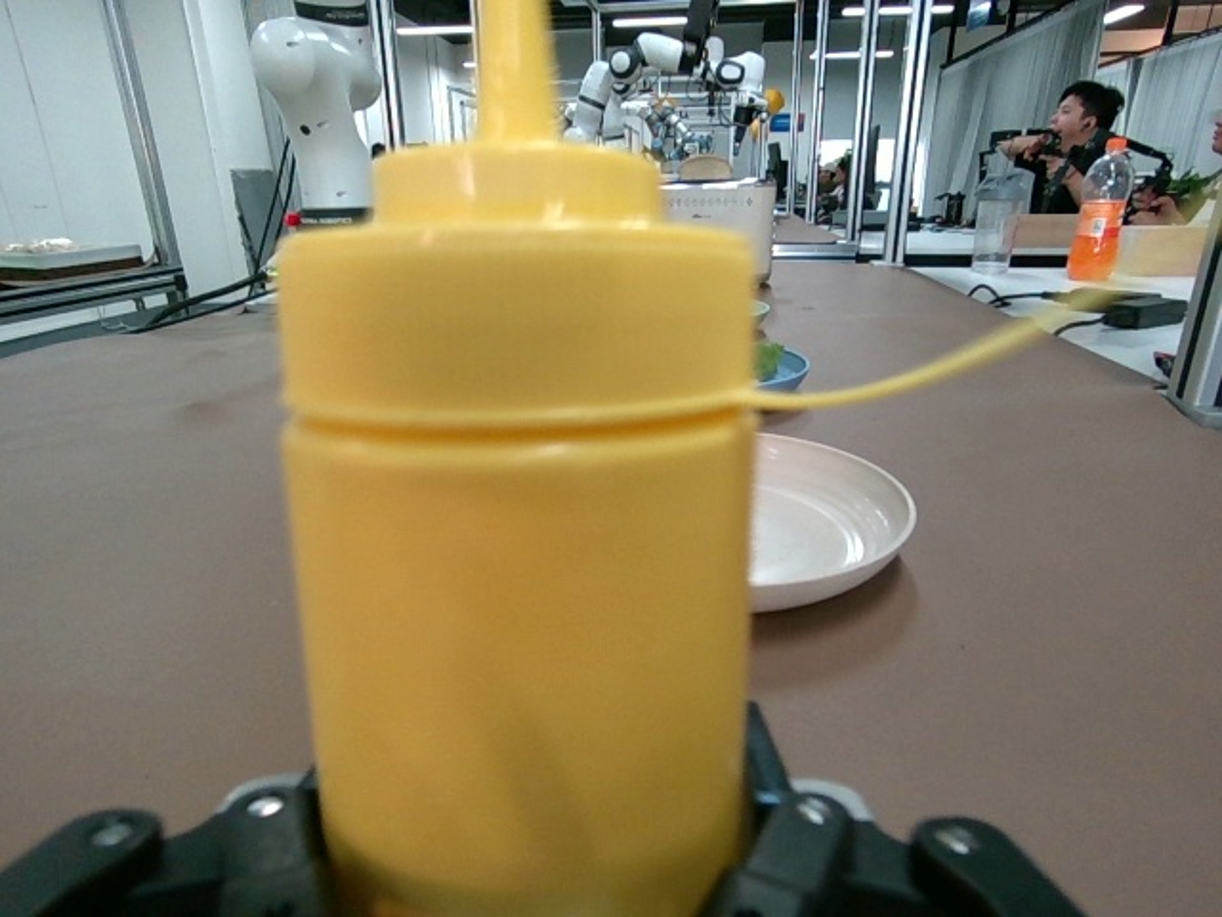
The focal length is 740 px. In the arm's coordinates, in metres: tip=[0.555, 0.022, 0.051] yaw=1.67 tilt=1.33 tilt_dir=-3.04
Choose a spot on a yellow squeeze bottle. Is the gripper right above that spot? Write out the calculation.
Yellow squeeze bottle: at (520, 434)
Going straight down, the gripper lands at: (579, 914)
Gap right in the picture ≈ 0.002 m
Gap up in the picture ≈ -0.058 m, ignoring height (the point only appears above the landing spot because of the viewpoint)
Picture right, in the arm's axes = (cos(yaw), sin(yaw)) = (cos(1.67), sin(1.67)) = (-0.099, 0.995)
Picture up, in the arm's axes = (-sin(yaw), cos(yaw)) = (-0.995, -0.099)
Move = gap right × picture right + gap up × picture up = 0.002 × (-0.099, 0.995) + (-0.058) × (-0.995, -0.099) = (0.058, 0.008) m
Target = tip + move = (0.555, 0.022) + (0.058, 0.008) = (0.613, 0.030) m
Length of the move = √(0.058² + 0.008²) = 0.059 m
Lined up (within 0.02 m)? 0.059 ≥ 0.02, so no
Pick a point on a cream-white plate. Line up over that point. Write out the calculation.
Cream-white plate: at (833, 516)
Going straight down, the gripper lands at: (579, 914)
Gap right in the picture ≈ 0.125 m
Gap up in the picture ≈ 0.220 m
Picture right, in the arm's axes = (cos(yaw), sin(yaw)) = (cos(1.67), sin(1.67)) = (-0.099, 0.995)
Picture up, in the arm's axes = (-sin(yaw), cos(yaw)) = (-0.995, -0.099)
Move = gap right × picture right + gap up × picture up = 0.125 × (-0.099, 0.995) + 0.220 × (-0.995, -0.099) = (-0.231, 0.103) m
Target = tip + move = (0.555, 0.022) + (-0.231, 0.103) = (0.324, 0.125) m
Length of the move = √((-0.231)² + 0.103²) = 0.253 m
Lined up before moving (within 0.02 m)? 0.253 ≥ 0.02, so no
